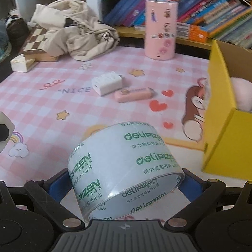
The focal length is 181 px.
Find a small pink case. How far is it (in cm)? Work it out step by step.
Position in the image: (132, 94)
Edge pixels: (114, 96), (154, 91)
Span in pixels = sqrt((154 - 114)^2 + (96 - 91)^2) = 40 px
Real span ≈ 7.9 cm
Depth = focal length * real span / span in pixels = 181 * 7.9 / 40 = 35.7 cm
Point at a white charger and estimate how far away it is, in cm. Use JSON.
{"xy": [106, 82], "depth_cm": 34.8}
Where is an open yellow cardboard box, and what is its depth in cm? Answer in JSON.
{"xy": [250, 151], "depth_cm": 17.2}
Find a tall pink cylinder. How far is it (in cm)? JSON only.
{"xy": [160, 29], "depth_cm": 39.7}
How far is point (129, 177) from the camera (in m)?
0.089
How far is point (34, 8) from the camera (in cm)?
65.5
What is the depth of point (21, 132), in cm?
30.1
